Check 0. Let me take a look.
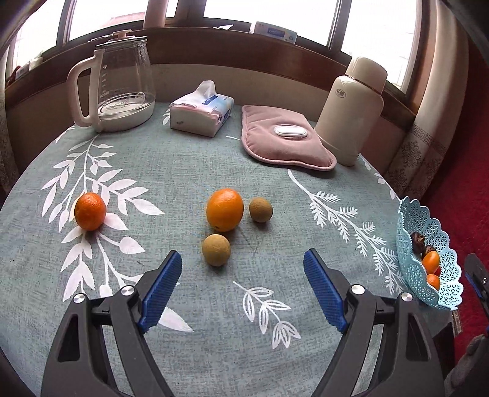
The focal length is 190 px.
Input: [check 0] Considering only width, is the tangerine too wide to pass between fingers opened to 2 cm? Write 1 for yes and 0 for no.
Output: 1
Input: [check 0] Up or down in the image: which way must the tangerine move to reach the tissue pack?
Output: up
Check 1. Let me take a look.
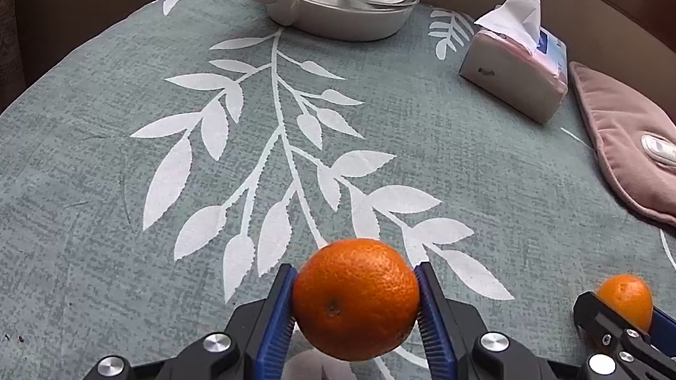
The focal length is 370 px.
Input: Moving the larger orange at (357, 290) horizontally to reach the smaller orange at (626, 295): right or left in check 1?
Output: right
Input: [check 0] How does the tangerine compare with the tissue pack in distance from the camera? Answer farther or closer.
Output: closer
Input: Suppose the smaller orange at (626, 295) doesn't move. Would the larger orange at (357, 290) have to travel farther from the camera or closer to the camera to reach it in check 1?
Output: farther
